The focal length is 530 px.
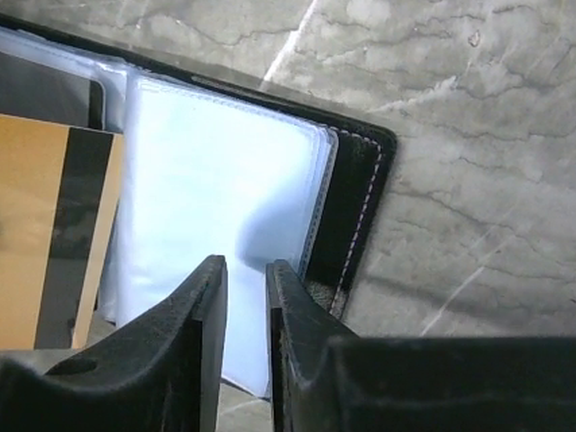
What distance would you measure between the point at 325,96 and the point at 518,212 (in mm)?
56

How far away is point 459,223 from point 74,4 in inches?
4.98

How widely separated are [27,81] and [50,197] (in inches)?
1.47

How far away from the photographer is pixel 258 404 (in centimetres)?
19.4

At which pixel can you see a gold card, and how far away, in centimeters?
[14, 222], 15.6 centimeters

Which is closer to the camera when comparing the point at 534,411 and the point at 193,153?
the point at 534,411

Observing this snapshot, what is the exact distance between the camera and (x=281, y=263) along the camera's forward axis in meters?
0.140

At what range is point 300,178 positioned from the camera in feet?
0.476

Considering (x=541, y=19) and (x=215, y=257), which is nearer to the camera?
(x=541, y=19)

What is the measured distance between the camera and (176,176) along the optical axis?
157 millimetres

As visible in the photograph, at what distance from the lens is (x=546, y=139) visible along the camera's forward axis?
0.124m

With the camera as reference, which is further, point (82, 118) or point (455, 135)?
point (82, 118)

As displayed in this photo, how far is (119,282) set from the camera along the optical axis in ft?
0.596

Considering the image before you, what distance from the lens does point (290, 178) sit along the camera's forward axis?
146 millimetres

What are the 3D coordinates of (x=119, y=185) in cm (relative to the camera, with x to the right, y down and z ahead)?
(-5.2, -0.9, 16.2)

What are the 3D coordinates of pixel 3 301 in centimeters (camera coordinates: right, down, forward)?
(-9.2, 2.8, 16.7)

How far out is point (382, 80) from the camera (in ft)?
0.432
